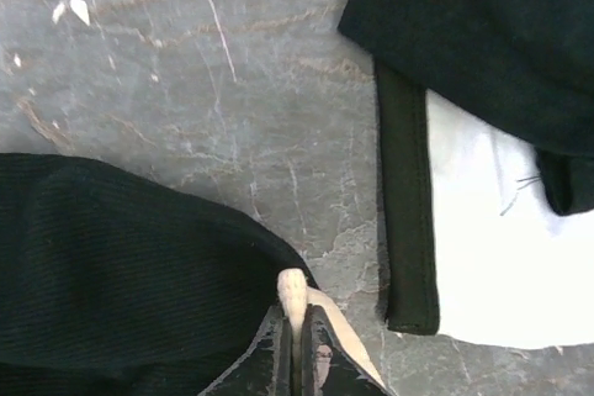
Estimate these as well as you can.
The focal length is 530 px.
**Question:** I'd like the distance from the camera to the black hem. Tell me briefly.
**Answer:** Close to 19.4 cm.

**Question:** camera to the black cloth at <4, 283> distance pls
Answer in a sentence.
**Answer:** I'd estimate 16.0 cm.

**Question:** How wide does the hand have to open to take the black hem? Answer in a sentence.
**Answer:** It's about 1.8 cm across.

**Question:** How far is the black cloth at <4, 283> from the black hem at <399, 94>? Tell me briefly.
**Answer:** 14.6 cm or so.

**Question:** Let me know the length of the black hem. Tell me briefly.
**Answer:** About 9.4 cm.

